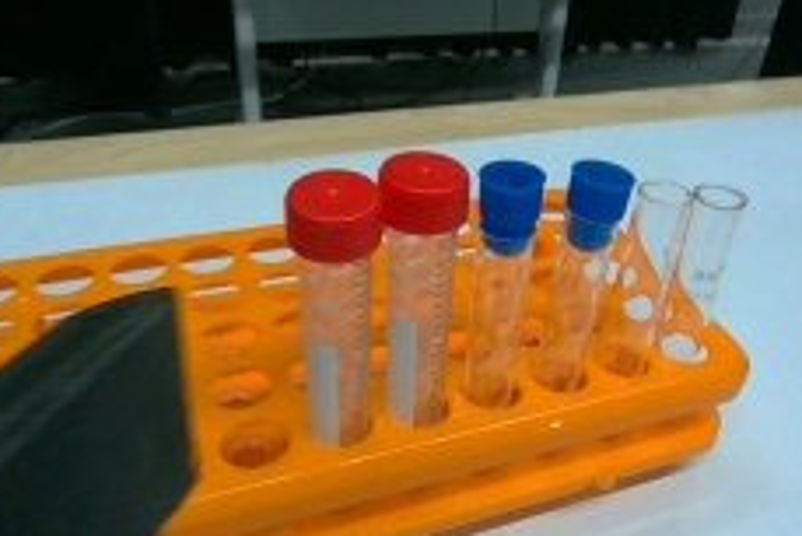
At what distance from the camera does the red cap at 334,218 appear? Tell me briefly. Its depth is about 16.2cm.
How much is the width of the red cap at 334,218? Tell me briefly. I'd put it at 1.9cm.
